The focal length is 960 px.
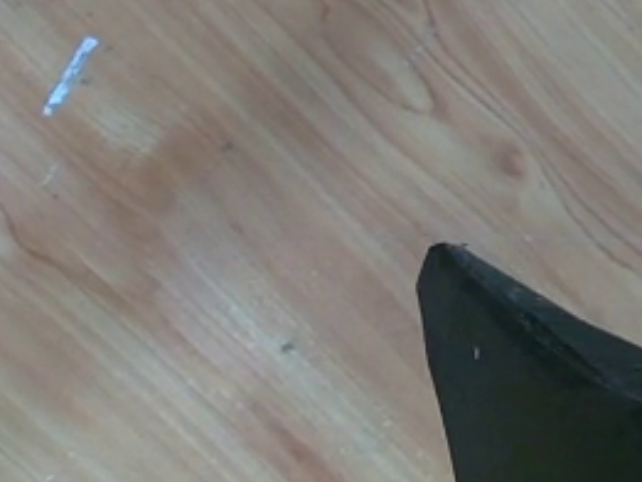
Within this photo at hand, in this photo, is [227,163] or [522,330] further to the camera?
[227,163]

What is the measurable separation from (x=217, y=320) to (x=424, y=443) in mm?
81

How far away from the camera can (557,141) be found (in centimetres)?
30.3

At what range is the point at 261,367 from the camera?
1.004ft

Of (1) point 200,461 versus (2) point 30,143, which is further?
(1) point 200,461

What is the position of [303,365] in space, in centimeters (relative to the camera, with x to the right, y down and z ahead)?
(-0.6, 3.8, 30.9)

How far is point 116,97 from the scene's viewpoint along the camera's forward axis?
0.889 feet

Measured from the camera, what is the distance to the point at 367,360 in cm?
31.3

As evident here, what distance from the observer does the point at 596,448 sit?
0.309ft

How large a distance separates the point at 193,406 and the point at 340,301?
57 millimetres

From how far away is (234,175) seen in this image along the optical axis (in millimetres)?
285

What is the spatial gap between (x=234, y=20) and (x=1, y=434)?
147mm

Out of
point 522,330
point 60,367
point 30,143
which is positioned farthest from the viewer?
point 60,367

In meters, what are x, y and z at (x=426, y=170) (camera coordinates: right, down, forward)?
(0.031, -0.022, 0.297)

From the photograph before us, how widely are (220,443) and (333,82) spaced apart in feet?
0.394

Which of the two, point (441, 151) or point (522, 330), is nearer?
point (522, 330)

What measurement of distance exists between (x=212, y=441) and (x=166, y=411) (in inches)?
0.72

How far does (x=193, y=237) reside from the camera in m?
0.289

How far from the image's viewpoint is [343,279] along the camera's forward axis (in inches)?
11.91

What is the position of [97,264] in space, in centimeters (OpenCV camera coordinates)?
(-6.8, 0.7, 28.5)

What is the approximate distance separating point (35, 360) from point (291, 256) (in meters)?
0.085

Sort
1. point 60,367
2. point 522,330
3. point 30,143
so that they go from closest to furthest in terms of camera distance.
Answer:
point 522,330 → point 30,143 → point 60,367

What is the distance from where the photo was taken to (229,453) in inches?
12.31
